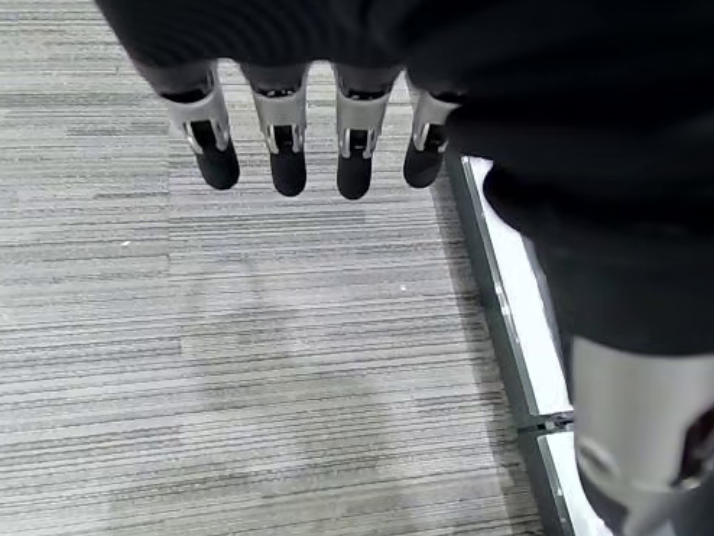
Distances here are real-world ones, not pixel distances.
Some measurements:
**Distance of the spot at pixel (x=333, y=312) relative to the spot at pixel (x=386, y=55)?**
23.0in

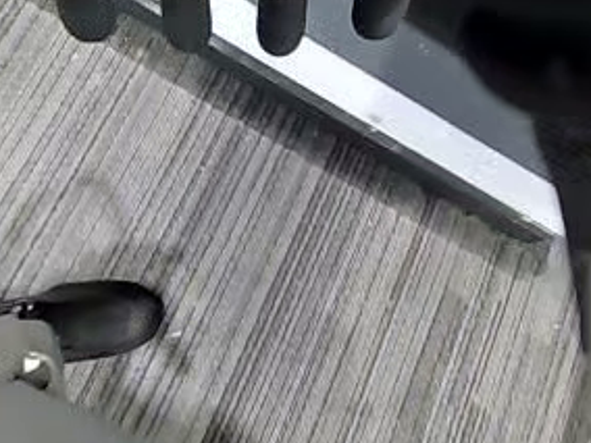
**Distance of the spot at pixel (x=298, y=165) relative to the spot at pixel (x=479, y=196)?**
7.6in

